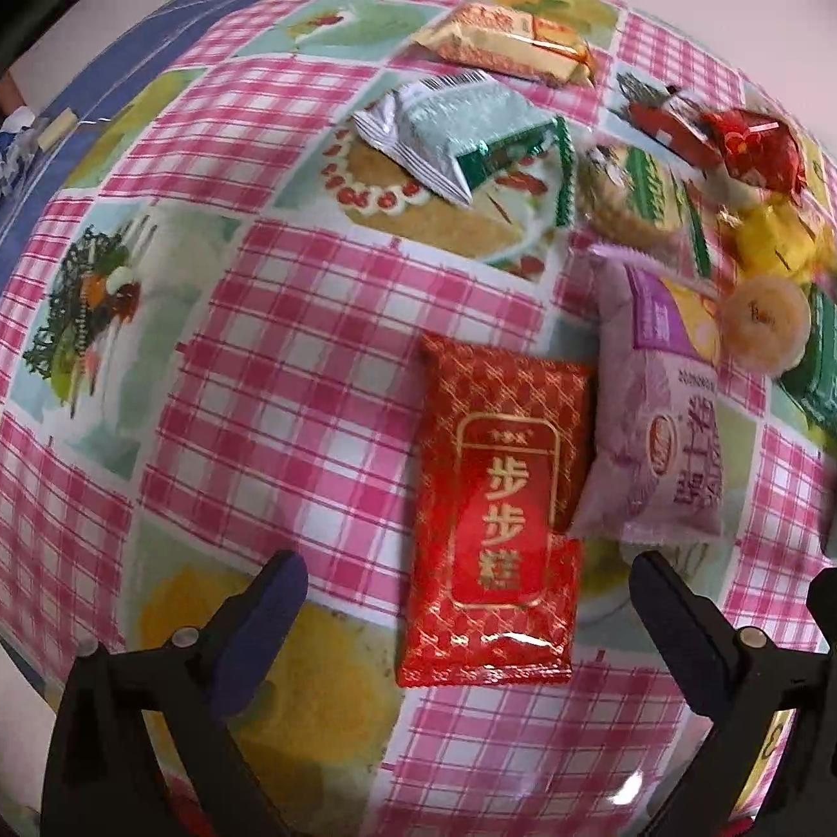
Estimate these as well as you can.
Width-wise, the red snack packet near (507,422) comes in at 4.8cm.
